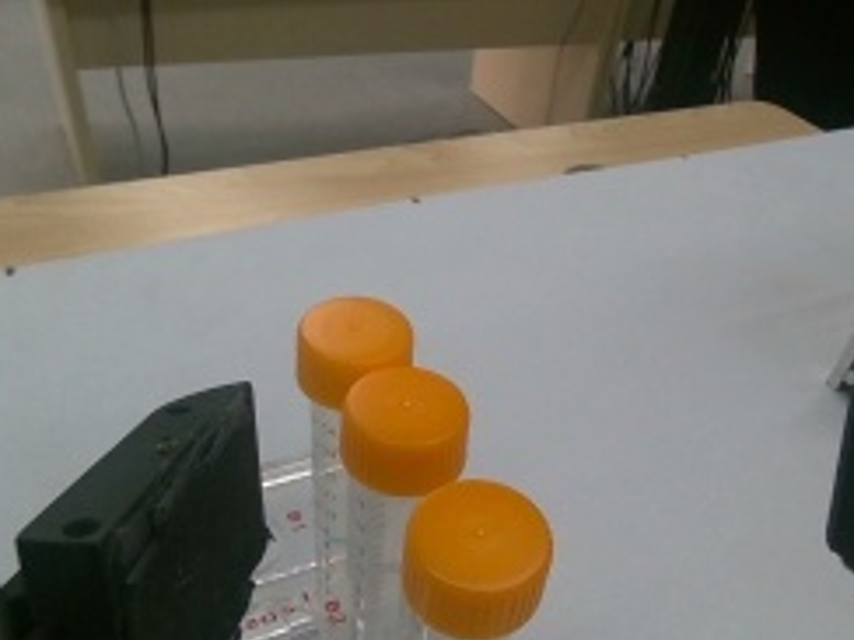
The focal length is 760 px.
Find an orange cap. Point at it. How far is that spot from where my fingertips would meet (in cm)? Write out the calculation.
Where the fingertips would meet: pixel (536, 430), depth ≈ 11.2 cm
Orange cap: pixel (477, 547), depth ≈ 10.3 cm
Forward = object depth - fingertip depth = 10.3 - 11.2 = -0.9 cm
Right of the fingertips ≈ -0.9 cm
Down from the fingertips ≈ 1.6 cm
Distance = √(forward² + right² + down²) = √((-0.9)² + (-0.9)² + 1.6²) = 2.0 cm
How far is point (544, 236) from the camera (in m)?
0.404
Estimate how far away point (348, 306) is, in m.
0.138
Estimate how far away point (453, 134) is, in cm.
208.9
